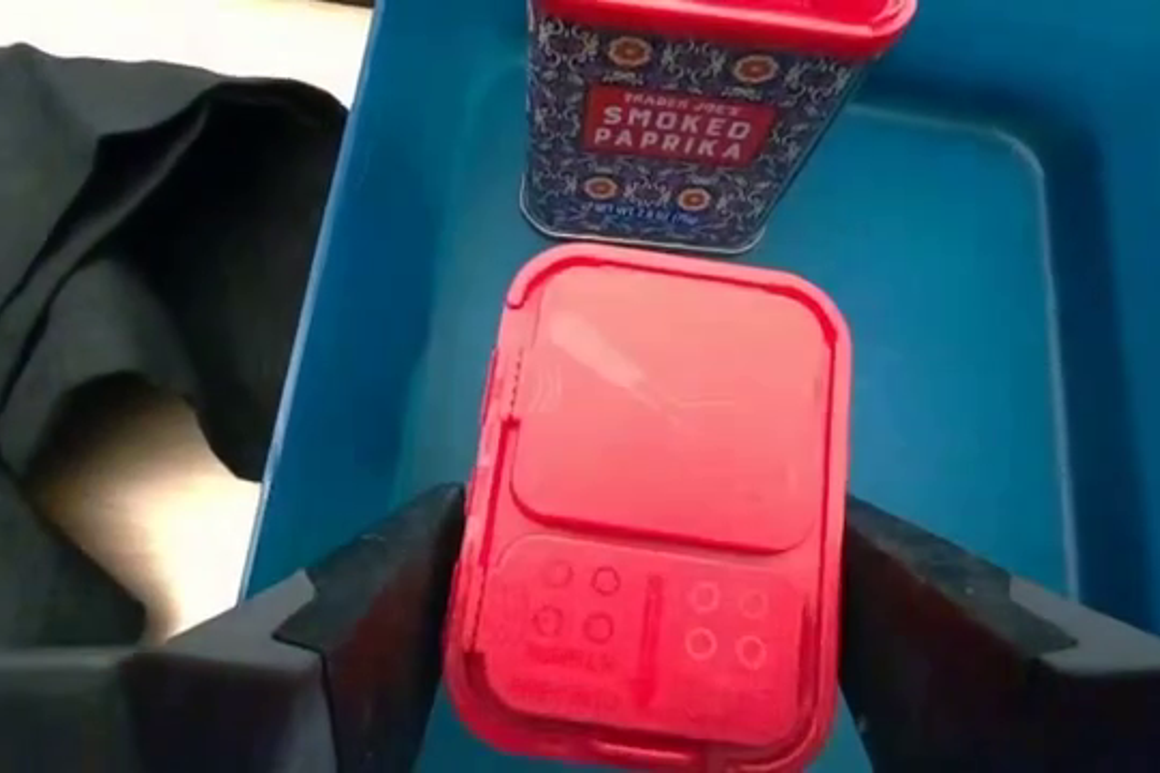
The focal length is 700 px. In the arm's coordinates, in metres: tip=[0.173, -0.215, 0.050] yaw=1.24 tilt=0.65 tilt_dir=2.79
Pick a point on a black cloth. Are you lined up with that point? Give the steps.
Black cloth: at (102, 190)
Going straight down, the gripper lands at: (636, 509)
Error right in the picture: about -0.107 m
Error up in the picture: about 0.067 m
Picture right, in the arm's axes = (cos(yaw), sin(yaw)) = (cos(1.24), sin(1.24)) = (0.325, 0.946)
Picture up, in the arm's axes = (-sin(yaw), cos(yaw)) = (-0.946, 0.325)
Move = error right * picture right + error up * picture up = -0.107 * (0.325, 0.946) + 0.067 * (-0.946, 0.325) = (-0.098, -0.079) m
Goal = tip + move = (0.173, -0.215) + (-0.098, -0.079) = (0.075, -0.294) m
Length of the move = sqrt((-0.098)^2 + (-0.079)^2) = 0.126 m
Lined up (within 0.02 m)? 0.126 >= 0.02, so no
